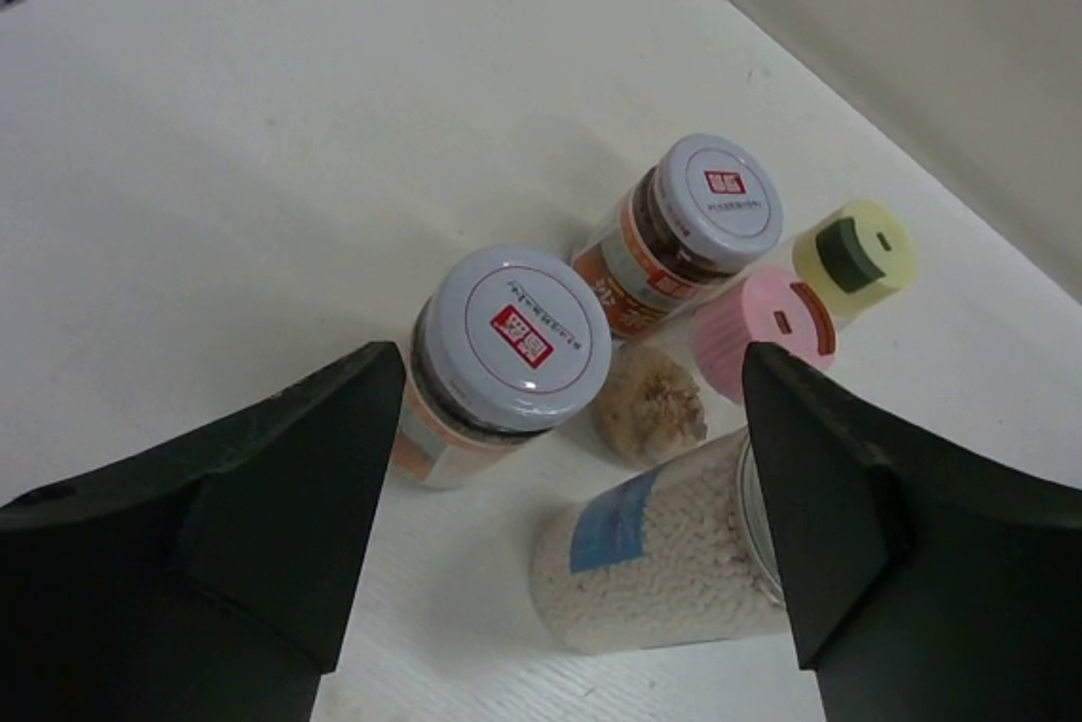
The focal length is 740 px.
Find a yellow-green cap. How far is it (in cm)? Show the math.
Position in the image: (858, 257)
Edge pixels: (828, 218), (882, 299)
Apparent size = sqrt((882 - 828)^2 + (299 - 218)^2) = 97 px
Real size ≈ 4.3 cm
Depth = focal length * real size / apparent size = 740 * 4.3 / 97 = 32.8 cm
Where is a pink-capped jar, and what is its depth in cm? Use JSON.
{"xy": [669, 398], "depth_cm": 31.1}
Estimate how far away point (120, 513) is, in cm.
6.6
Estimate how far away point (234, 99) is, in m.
0.331
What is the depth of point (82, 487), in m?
0.078
